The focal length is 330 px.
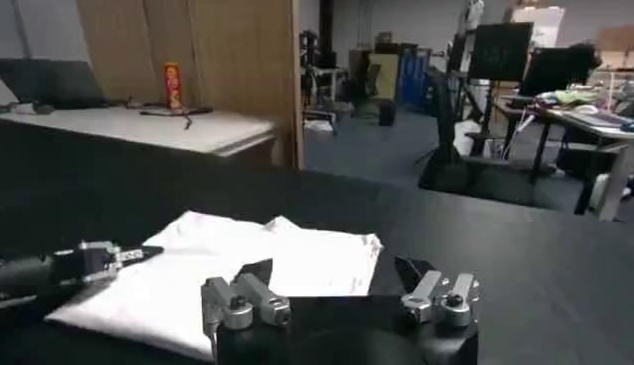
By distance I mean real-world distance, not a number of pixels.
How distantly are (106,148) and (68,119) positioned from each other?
23.95 inches

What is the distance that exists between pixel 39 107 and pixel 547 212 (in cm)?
178.4

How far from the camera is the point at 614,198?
1.437m

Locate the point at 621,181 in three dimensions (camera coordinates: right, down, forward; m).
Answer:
(1.332, -0.004, 1.393)

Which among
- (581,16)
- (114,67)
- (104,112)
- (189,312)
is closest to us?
(189,312)

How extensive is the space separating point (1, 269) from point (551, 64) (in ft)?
12.442

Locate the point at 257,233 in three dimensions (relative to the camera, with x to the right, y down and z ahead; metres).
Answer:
(-0.084, 0.071, 0.457)

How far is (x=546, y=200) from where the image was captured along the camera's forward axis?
8.463 ft

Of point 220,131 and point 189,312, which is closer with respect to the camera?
point 189,312

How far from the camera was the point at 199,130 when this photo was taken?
1187 millimetres

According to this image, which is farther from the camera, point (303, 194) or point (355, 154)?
point (355, 154)

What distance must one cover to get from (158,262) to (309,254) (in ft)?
0.595

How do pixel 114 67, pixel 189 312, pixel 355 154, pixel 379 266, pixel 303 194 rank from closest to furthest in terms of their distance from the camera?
pixel 189 312 → pixel 379 266 → pixel 303 194 → pixel 114 67 → pixel 355 154

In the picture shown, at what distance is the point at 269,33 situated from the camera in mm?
1515

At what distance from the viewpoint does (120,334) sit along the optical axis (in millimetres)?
301

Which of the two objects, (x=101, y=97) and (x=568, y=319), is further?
(x=101, y=97)

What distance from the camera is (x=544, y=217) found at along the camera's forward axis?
565 mm

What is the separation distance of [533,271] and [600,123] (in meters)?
1.500

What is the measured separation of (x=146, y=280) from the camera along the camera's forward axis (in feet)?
1.164

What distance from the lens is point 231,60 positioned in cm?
160.3

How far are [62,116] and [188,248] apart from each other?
1.349 m

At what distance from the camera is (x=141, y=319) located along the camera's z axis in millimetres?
304

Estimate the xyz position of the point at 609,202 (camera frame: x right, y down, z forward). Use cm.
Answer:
(133.0, 9.1, 144.6)
